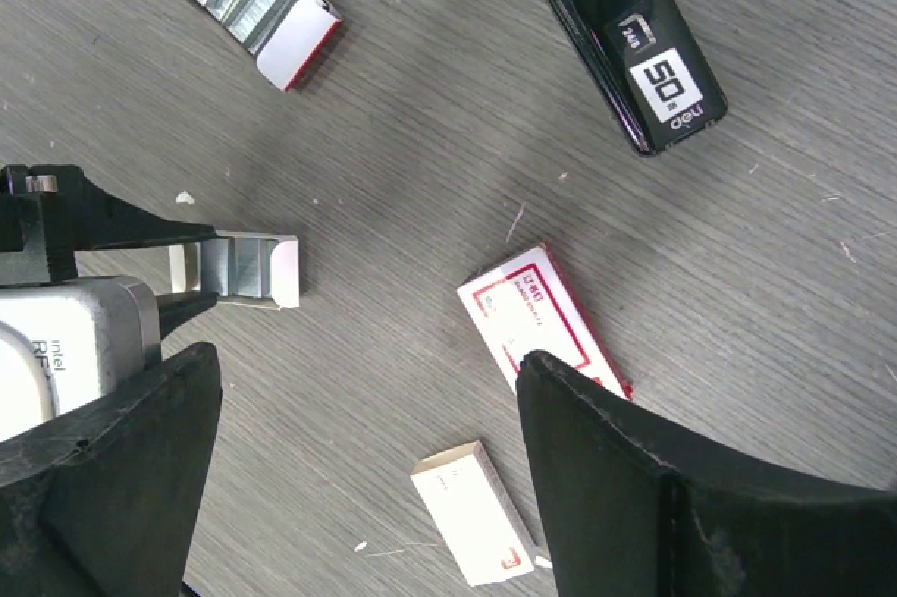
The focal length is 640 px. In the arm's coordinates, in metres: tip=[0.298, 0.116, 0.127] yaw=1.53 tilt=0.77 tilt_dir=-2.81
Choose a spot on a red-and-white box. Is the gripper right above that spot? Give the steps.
Red-and-white box: pixel (521, 305)
Spot straight below the gripper: (458, 290)
Gap right in the image ≈ 0.024 m
Gap up in the image ≈ -0.004 m
Image right, in the arm's axes = (cos(yaw), sin(yaw)) = (cos(1.53), sin(1.53)) = (0.041, 0.999)
Image up, in the arm's axes = (-sin(yaw), cos(yaw)) = (-0.999, 0.041)
Move = gap right × image right + gap up × image up = 0.024 × (0.041, 0.999) + (-0.004) × (-0.999, 0.041) = (0.005, 0.024) m
New position = tip + move = (0.298, 0.116) + (0.005, 0.024) = (0.303, 0.140) m
Distance to move = √(0.005² + 0.024²) = 0.025 m
Lined up (within 0.02 m)? 0.025 ≥ 0.02, so no
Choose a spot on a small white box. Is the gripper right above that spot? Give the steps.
Small white box: pixel (457, 481)
Spot straight below the gripper: (458, 290)
Gap right in the image ≈ 0.000 m
Gap up in the image ≈ -0.079 m
Image right, in the arm's axes = (cos(yaw), sin(yaw)) = (cos(1.53), sin(1.53)) = (0.041, 0.999)
Image up, in the arm's axes = (-sin(yaw), cos(yaw)) = (-0.999, 0.041)
Move = gap right × image right + gap up × image up = 0.000 × (0.041, 0.999) + (-0.079) × (-0.999, 0.041) = (0.079, -0.003) m
New position = tip + move = (0.298, 0.116) + (0.079, -0.003) = (0.377, 0.113) m
Distance to move = √(0.079² + (-0.003)²) = 0.079 m
Lined up (within 0.02 m)? 0.079 ≥ 0.02, so no
